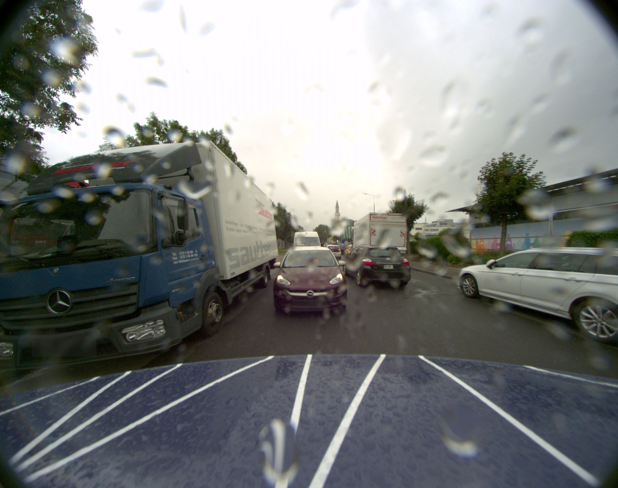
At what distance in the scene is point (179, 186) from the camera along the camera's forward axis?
4.09 metres

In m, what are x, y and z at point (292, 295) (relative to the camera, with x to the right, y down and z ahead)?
(-0.36, 1.00, 4.48)

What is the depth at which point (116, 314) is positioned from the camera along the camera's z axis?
2.41 meters

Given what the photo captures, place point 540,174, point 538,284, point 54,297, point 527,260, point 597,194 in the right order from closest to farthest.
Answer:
point 54,297 → point 538,284 → point 527,260 → point 540,174 → point 597,194

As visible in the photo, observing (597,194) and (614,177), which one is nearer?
(614,177)

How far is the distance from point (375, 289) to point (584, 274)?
4.85 m

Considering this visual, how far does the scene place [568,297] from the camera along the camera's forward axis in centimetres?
372

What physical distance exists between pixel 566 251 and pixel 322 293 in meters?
9.95

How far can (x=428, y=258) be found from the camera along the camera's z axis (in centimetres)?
1746

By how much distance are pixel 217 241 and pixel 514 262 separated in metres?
6.51

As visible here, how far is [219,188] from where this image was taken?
14.2 feet

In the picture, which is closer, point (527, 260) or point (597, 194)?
point (527, 260)

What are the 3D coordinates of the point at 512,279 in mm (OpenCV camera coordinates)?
(4506, 744, 4834)

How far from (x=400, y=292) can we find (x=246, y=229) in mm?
5377

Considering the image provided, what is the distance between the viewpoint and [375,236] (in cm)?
1489

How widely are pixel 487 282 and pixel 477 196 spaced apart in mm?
10027

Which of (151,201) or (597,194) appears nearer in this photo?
(151,201)

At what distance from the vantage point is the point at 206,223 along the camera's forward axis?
415cm

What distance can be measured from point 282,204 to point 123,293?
150 feet

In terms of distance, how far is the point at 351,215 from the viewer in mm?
14979

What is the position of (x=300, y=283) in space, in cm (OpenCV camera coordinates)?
(-21, 82, 484)

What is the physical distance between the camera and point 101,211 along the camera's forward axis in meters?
2.81

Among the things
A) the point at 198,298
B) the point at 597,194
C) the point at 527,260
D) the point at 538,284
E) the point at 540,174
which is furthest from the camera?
the point at 597,194
